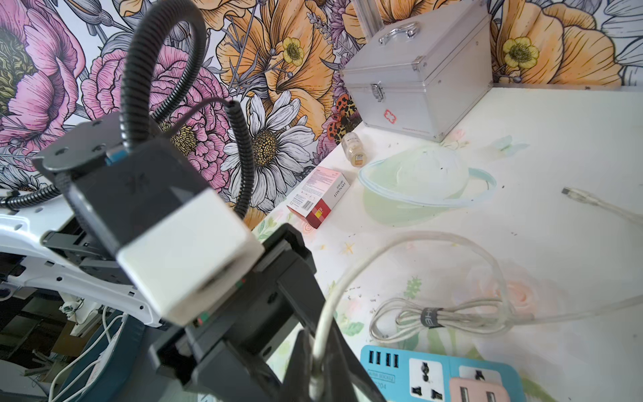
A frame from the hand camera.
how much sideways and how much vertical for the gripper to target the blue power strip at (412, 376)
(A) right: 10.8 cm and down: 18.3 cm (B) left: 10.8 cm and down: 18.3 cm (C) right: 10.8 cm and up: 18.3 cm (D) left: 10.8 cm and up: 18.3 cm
(A)

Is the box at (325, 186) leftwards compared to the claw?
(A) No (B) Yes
(A)

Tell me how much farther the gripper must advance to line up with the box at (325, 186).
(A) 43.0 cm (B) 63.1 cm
(A)

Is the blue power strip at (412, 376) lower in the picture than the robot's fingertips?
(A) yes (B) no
(A)

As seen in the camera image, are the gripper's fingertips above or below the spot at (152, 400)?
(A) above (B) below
(A)

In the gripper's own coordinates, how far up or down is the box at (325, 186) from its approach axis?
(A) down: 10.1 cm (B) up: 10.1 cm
(A)

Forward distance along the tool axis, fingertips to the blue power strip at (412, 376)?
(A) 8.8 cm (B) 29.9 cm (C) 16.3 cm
(A)

